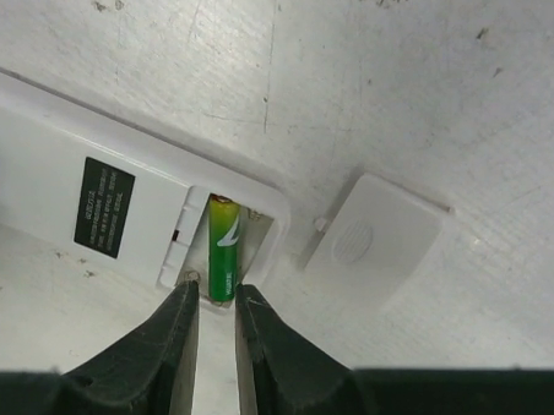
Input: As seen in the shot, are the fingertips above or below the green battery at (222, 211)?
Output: below
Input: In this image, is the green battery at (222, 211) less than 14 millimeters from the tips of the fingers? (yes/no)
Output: no
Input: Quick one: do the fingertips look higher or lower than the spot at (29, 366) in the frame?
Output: higher
